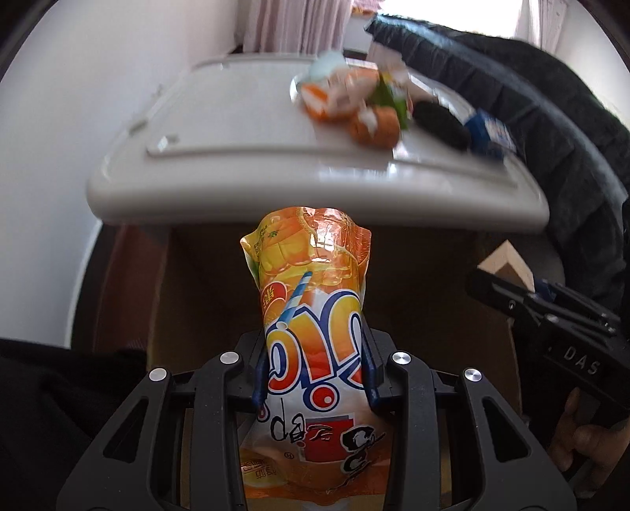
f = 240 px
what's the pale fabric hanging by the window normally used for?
Blocking light and giving privacy
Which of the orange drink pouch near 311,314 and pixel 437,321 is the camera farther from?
Pixel 437,321 is deeper.
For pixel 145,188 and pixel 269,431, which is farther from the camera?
That's pixel 145,188.
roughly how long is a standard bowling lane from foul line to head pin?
It's about 18 meters, or 60 feet.
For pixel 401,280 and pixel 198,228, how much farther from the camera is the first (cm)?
It's 17.3 centimetres deeper.
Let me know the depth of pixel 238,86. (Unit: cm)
Close to 31.0 centimetres.
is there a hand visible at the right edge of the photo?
Yes, part of a hand shows at the lower right.
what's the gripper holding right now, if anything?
It's holding a shiny orange and white packet with colorful printing between its jaws.
